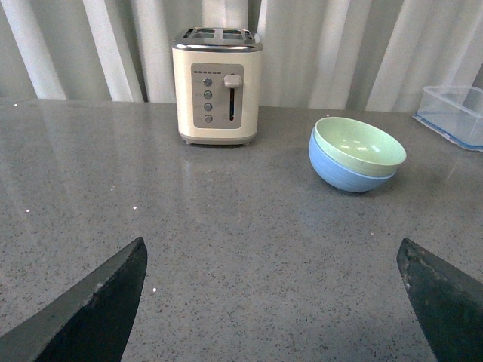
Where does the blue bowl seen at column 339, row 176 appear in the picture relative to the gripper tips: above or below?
Above.
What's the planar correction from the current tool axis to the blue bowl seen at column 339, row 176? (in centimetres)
13 centimetres right and 13 centimetres down.
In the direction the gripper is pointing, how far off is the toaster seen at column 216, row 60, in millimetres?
438 millimetres.
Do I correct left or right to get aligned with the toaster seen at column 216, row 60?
Left.
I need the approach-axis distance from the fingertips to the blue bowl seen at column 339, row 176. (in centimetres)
30 centimetres.
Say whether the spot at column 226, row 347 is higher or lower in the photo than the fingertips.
Lower.
